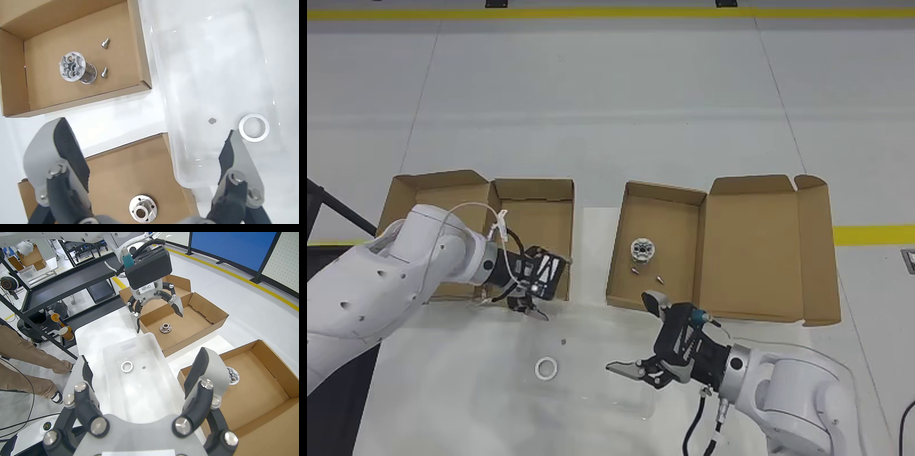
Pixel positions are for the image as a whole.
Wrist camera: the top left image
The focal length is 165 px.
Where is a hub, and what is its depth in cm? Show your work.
Location: (143, 208)
Edges: (136, 195), (149, 222)
Span in the image = sqrt((149 - 136)^2 + (222 - 195)^2) = 30 px
True span ≈ 5.6 cm
Distance from the camera = focal length * true span / span in the image = 165 * 5.6 / 30 = 30.8 cm
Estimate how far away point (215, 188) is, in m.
0.296
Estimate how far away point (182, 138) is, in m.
0.309
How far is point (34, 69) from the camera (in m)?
0.387
